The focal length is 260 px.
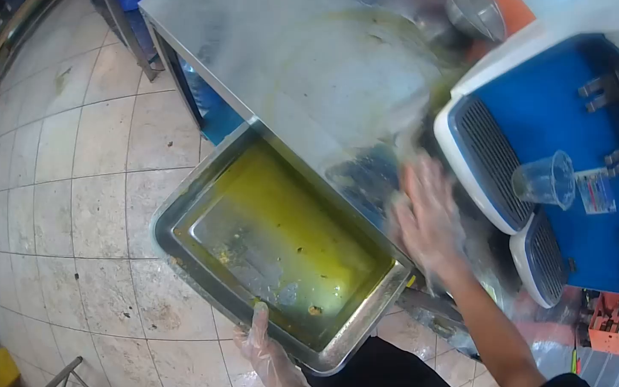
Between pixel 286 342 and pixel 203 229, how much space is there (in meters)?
0.227

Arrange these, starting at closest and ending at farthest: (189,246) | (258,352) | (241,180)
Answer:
(258,352) → (189,246) → (241,180)

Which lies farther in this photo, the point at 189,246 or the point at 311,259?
the point at 311,259

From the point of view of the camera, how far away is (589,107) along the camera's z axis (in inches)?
6.50

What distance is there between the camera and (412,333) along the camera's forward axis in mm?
1190

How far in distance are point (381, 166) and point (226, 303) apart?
321mm

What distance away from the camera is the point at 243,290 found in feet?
1.286

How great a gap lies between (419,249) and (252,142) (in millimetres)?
311

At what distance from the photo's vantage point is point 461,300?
0.315 meters

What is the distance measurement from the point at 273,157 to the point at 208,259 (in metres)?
0.195

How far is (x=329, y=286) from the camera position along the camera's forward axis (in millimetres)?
433

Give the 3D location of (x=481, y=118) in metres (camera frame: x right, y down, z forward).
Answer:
(0.266, -0.123, 0.338)

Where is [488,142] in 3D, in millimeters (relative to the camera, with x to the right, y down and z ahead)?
(277, -83, 337)

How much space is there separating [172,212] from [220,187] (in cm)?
9.2

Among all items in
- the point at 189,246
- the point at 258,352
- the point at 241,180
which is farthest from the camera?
the point at 241,180

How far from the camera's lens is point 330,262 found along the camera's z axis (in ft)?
1.438

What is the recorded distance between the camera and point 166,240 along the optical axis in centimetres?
35.8

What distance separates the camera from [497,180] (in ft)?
1.100

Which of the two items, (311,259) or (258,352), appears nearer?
(258,352)

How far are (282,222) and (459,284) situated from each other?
29.2 cm

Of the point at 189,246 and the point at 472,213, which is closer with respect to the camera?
the point at 189,246

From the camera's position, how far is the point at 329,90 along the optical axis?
38.5 cm

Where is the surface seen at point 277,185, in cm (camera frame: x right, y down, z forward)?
(-5.2, -1.4, 42.8)
